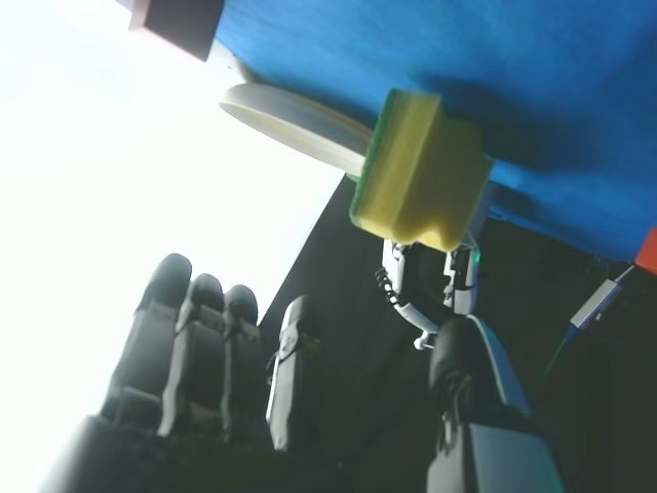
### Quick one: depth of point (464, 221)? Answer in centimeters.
23.5 cm

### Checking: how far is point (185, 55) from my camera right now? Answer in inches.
6.5 in

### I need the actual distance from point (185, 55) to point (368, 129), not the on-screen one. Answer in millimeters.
151 mm

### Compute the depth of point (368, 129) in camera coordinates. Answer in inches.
11.0 in

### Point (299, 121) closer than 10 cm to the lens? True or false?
False

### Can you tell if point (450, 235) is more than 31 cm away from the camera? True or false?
False

